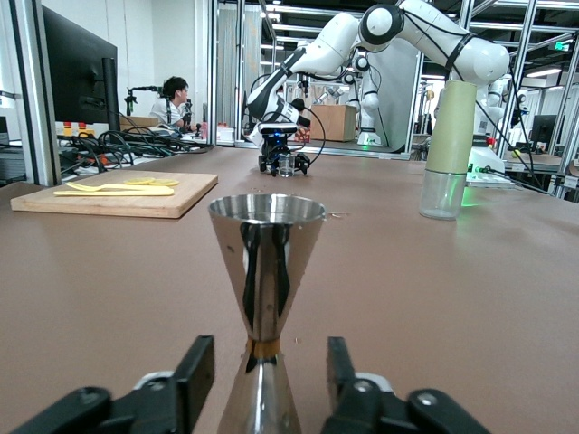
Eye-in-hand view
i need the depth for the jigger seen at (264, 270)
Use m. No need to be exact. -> 0.12 m.
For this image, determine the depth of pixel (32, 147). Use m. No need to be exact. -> 0.61 m.
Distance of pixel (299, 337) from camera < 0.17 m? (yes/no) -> No.
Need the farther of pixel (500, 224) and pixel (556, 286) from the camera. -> Pixel (500, 224).
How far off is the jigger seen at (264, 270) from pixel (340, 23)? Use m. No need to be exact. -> 1.12 m.
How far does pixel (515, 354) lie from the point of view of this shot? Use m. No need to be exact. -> 0.25 m.
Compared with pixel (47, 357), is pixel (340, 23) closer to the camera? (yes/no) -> No.
